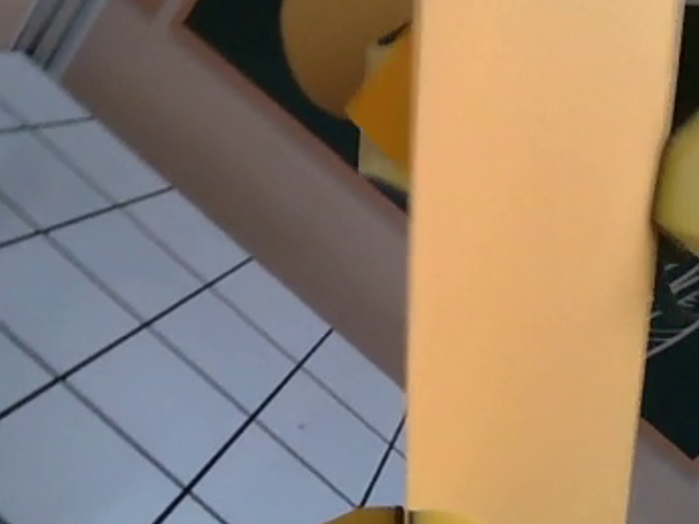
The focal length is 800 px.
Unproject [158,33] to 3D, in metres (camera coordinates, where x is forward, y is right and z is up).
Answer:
(0.803, -0.190, 0.228)

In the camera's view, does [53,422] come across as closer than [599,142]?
No

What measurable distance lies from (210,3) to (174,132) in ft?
0.435

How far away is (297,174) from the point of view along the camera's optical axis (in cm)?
79.6

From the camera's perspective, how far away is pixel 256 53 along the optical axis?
2.567 ft

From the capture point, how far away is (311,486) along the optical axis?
21.68 inches

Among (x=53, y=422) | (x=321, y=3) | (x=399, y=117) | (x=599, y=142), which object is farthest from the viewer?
(x=321, y=3)

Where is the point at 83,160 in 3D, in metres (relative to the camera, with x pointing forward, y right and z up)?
(0.696, -0.227, 0.087)

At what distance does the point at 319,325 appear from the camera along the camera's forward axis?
737mm

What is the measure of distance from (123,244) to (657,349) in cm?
49.1

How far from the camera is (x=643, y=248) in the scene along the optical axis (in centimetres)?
14.1

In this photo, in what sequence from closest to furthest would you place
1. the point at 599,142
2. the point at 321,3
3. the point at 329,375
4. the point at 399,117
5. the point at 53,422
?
the point at 599,142, the point at 399,117, the point at 53,422, the point at 329,375, the point at 321,3

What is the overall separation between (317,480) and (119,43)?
499 millimetres

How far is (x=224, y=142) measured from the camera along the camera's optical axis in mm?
809

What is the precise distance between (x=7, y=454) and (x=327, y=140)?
0.452 m

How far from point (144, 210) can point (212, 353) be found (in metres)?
0.166

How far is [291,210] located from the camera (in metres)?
0.805

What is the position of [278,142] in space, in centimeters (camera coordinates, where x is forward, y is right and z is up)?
(79.4, -6.9, 11.9)

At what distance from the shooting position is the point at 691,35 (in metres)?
0.200

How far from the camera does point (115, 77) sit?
0.825m

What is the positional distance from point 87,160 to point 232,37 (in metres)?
0.193

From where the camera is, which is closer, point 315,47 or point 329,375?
point 329,375

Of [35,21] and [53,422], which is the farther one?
[35,21]
